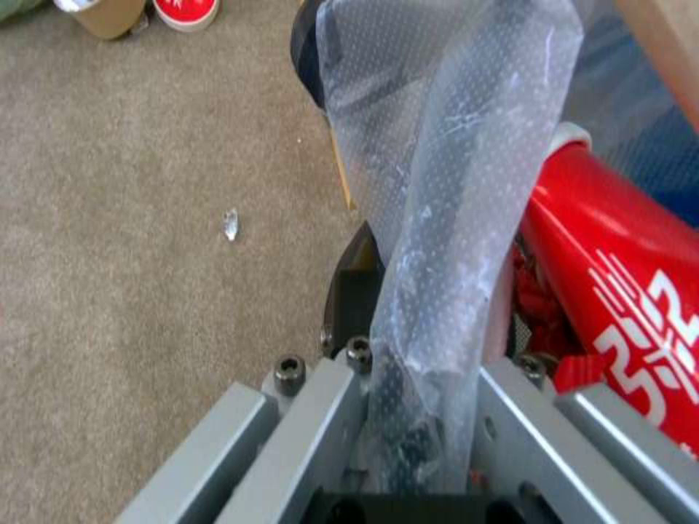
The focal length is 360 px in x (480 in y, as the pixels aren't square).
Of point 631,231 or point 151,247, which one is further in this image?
point 151,247

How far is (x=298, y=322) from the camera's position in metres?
0.46

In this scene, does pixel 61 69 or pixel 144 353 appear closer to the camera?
pixel 144 353

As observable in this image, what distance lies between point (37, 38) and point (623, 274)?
841 mm

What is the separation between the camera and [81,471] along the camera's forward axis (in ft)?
1.24

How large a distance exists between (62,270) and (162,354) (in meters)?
0.17

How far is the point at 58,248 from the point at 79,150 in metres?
0.13

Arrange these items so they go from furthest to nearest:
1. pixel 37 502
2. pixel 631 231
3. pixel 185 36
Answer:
pixel 185 36, pixel 37 502, pixel 631 231

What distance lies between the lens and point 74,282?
0.45 meters

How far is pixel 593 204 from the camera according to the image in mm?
100

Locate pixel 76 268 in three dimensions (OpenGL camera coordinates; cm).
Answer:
(-35.5, -0.3, -45.9)

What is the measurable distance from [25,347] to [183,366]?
0.620 ft

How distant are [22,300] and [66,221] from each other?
92 mm

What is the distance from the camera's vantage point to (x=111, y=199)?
49.9cm

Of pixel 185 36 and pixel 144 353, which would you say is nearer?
pixel 144 353

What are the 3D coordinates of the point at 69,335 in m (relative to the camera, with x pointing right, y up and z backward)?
(-0.340, -0.065, -0.428)

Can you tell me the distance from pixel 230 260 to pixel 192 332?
8.5 cm

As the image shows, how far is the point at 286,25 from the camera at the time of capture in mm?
648

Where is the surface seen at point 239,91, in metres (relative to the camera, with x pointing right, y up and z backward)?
(-0.183, 0.217, -0.591)

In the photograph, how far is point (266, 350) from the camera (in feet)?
1.44

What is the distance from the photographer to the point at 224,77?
599mm

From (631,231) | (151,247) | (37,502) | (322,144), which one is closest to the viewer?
(631,231)

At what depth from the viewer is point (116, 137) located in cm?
53.8
